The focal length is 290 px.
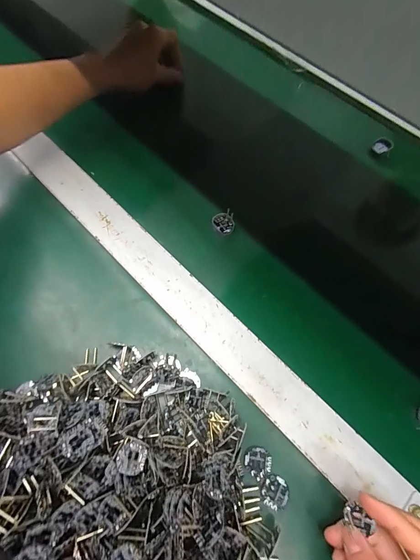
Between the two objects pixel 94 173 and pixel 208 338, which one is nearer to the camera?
pixel 208 338

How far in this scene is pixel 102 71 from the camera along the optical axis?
0.40 meters

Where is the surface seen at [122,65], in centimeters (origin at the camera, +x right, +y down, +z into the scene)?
(-12.1, -29.6, 40.3)

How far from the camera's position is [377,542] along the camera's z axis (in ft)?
0.73

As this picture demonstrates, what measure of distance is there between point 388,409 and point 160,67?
53.9 centimetres

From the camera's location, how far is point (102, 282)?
1.071ft

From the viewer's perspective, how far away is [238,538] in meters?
0.22

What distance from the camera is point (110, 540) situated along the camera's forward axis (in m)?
0.22

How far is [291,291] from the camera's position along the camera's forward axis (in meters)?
0.33

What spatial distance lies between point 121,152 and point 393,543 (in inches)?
20.76

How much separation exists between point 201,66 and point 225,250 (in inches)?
11.99

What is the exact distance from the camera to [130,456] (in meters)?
0.24

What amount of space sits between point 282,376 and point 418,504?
14.9 cm

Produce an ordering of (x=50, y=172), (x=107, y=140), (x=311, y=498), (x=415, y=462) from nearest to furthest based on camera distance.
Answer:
(x=311, y=498)
(x=415, y=462)
(x=50, y=172)
(x=107, y=140)

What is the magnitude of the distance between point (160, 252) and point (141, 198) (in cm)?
11.0

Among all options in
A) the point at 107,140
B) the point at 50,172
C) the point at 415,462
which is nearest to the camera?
the point at 415,462

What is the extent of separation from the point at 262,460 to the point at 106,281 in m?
0.24

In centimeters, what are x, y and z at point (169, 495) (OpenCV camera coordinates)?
(-3.1, 16.6, 22.5)

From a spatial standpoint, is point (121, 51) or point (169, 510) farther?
point (121, 51)

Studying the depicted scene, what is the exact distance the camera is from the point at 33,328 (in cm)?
31.8

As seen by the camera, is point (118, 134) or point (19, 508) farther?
point (118, 134)

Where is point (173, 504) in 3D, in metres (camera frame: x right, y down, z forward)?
(-0.028, 0.171, 0.222)

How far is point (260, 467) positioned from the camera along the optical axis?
0.26 meters
